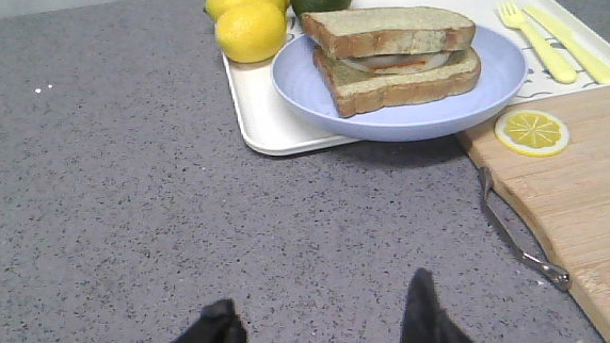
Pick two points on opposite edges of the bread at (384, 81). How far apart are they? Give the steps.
Physical size ≈ 13.3 cm
Endpoints: (324, 81), (475, 83)
Apparent size = √((475 - 324)² + (83 - 81)²) = 151 px
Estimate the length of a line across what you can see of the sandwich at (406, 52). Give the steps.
Physical size ≈ 14.1 cm
Endpoints: (315, 66), (471, 43)
Apparent size = √((471 - 315)² + (66 - 43)²) = 158 px
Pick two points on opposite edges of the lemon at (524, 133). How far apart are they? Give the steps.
Physical size ≈ 5.9 cm
Endpoints: (495, 133), (568, 133)
Apparent size = 568 - 495 = 73 px
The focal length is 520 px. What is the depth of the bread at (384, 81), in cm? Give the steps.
Depth = focal length × physical size / apparent size = 520 × 13.3 / 151 = 45.8 cm
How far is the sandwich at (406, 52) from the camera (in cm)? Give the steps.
Depth = focal length × physical size / apparent size = 520 × 14.1 / 158 = 46.4 cm
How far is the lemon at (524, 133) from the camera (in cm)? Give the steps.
Depth = focal length × physical size / apparent size = 520 × 5.9 / 73 = 42.0 cm
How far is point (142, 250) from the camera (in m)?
0.381
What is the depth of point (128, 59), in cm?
56.7
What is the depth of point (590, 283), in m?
0.326
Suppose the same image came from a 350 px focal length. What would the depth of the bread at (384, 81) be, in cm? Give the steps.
Depth = focal length × physical size / apparent size = 350 × 13.3 / 151 = 30.8 cm
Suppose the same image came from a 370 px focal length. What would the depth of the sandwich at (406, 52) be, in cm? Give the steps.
Depth = focal length × physical size / apparent size = 370 × 14.1 / 158 = 33.0 cm
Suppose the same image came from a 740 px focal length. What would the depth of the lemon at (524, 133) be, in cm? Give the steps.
Depth = focal length × physical size / apparent size = 740 × 5.9 / 73 = 59.8 cm
